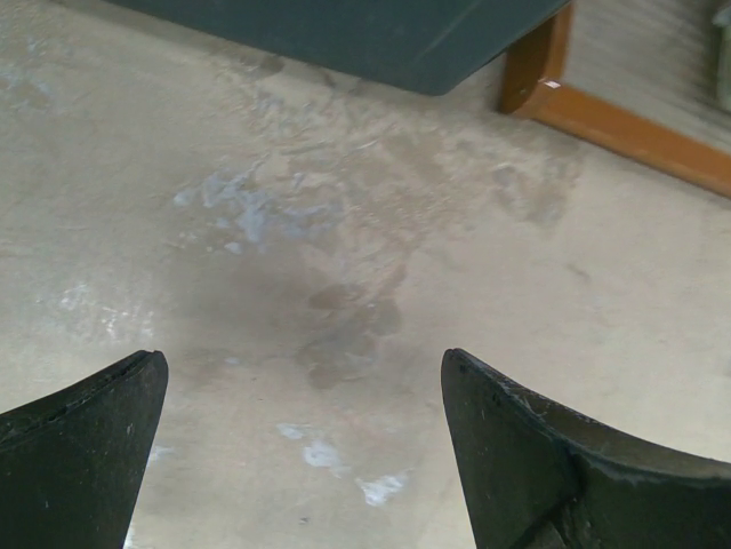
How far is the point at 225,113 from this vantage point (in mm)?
234

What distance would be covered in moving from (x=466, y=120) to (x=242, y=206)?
134mm

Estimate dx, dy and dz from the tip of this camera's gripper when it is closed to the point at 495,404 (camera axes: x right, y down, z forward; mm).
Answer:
(46, 2, -42)

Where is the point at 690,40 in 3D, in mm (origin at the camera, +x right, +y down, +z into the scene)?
(210, -151, 335)

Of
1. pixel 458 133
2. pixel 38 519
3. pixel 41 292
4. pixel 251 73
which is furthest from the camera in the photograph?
pixel 458 133

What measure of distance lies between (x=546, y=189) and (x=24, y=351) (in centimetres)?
27.7

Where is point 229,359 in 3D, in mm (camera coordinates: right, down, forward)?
(-63, 39, 223)

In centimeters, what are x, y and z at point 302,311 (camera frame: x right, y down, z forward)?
(-3.1, 1.8, 23.7)

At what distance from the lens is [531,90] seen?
0.255m

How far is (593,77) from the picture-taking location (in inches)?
12.09

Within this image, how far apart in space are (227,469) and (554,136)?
0.253 meters

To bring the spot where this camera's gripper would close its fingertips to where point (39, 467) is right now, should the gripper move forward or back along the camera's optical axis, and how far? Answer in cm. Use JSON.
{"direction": "back", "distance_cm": 6.9}

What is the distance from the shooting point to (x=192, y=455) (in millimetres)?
213

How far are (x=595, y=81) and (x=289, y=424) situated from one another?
267 mm

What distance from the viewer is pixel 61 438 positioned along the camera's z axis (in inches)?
3.34

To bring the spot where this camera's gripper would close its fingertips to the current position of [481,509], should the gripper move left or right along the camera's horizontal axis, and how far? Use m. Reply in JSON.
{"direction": "right", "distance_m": 0.046}

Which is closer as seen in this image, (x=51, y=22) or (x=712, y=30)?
(x=51, y=22)

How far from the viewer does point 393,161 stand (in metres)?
0.260

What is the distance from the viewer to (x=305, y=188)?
0.799 feet

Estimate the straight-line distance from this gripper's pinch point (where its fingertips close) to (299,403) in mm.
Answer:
93

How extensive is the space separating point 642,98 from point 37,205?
1.125 ft

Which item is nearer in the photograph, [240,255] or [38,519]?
[38,519]

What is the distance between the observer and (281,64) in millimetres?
246

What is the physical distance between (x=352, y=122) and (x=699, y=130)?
0.231m

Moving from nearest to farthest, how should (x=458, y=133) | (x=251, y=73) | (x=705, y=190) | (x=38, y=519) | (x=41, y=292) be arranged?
(x=38, y=519) → (x=41, y=292) → (x=251, y=73) → (x=458, y=133) → (x=705, y=190)

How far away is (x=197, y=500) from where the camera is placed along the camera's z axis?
212 mm

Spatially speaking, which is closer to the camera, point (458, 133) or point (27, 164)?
point (27, 164)
